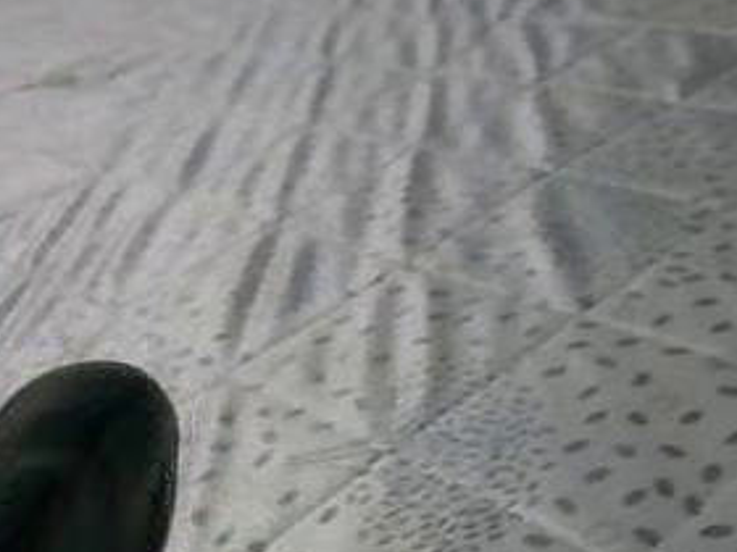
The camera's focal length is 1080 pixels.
the spot at column 446, row 253/the spot at column 409, row 119 closer to camera = The spot at column 446, row 253.
the spot at column 359, row 77/the spot at column 259, row 206 farther from lens = The spot at column 359, row 77.
the spot at column 683, row 30 camera distance = 66cm.
estimated depth of the spot at column 698, row 180 = 49cm.
the spot at column 172, row 316 depth estimate = 50cm.
Euclidean distance the spot at column 259, row 206 to the spot at column 446, row 253 = 14cm.
